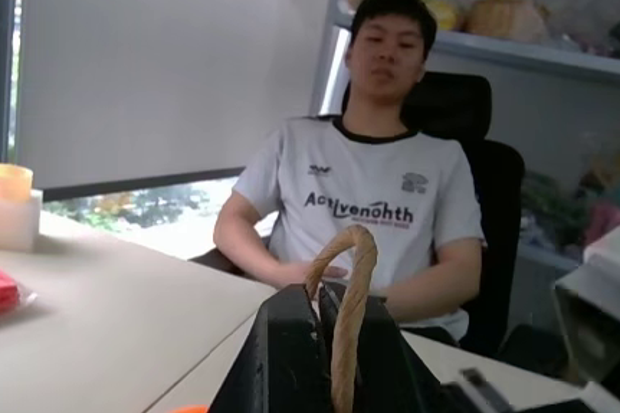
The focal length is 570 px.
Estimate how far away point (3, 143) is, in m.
0.97
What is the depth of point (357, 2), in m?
1.50
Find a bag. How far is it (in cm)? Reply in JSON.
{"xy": [484, 20], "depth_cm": 137.1}
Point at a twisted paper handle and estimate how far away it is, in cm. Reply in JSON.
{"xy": [357, 236], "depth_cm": 8.3}
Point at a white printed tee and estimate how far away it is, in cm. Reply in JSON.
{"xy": [328, 179], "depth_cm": 110.1}
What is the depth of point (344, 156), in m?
1.11
